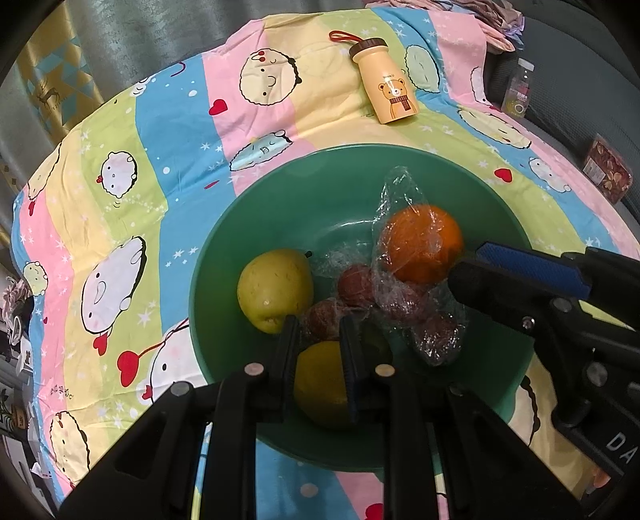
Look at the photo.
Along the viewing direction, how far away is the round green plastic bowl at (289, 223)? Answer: The round green plastic bowl at (289, 223) sits about 20 cm away.
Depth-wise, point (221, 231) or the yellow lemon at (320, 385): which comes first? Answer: The yellow lemon at (320, 385) is in front.
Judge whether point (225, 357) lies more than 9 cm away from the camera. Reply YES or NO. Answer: YES
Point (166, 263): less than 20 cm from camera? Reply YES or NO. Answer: NO
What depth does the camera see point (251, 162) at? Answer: It's 34 cm away.
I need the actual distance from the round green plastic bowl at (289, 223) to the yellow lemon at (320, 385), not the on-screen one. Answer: 13 cm or so.
